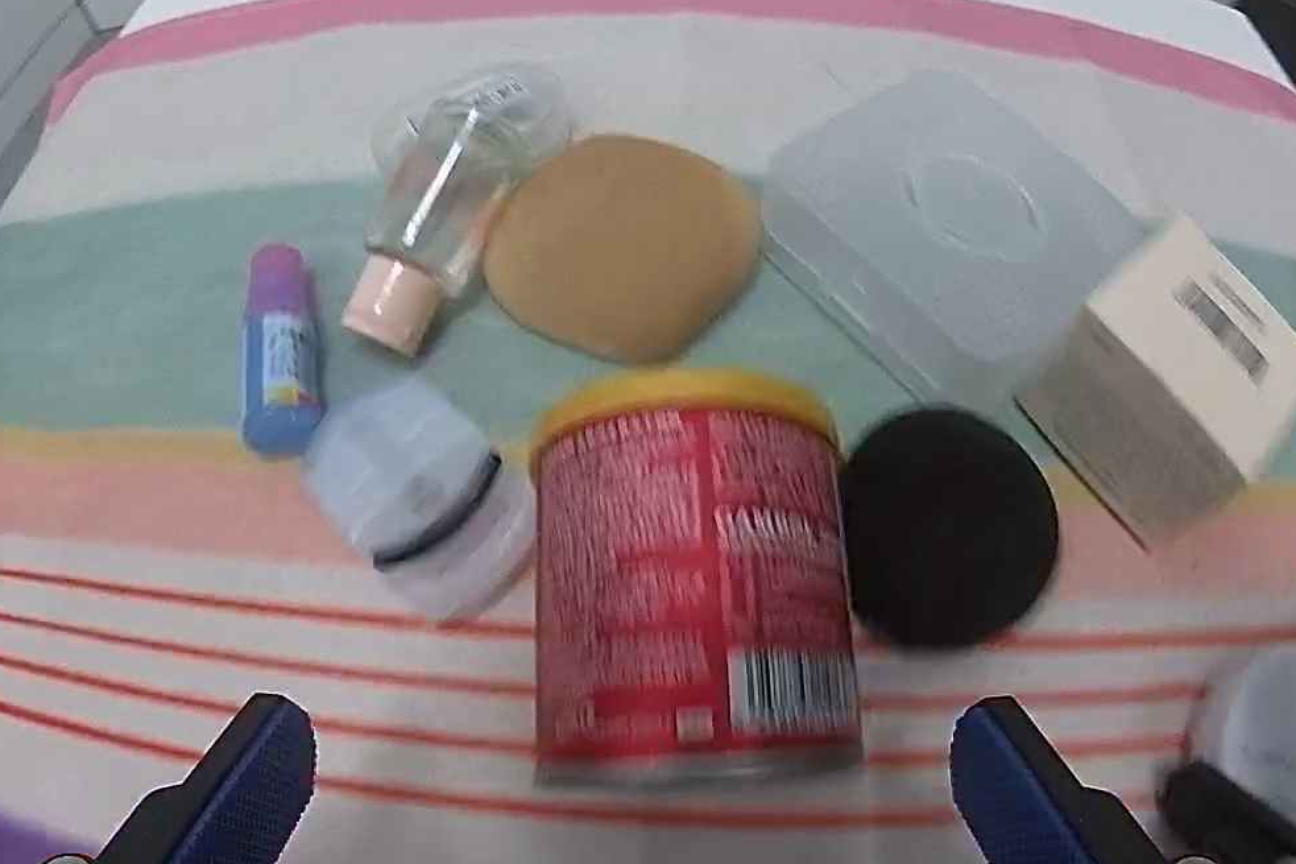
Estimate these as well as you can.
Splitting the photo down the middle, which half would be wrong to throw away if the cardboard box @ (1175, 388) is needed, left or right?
right
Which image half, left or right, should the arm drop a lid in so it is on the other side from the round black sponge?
left
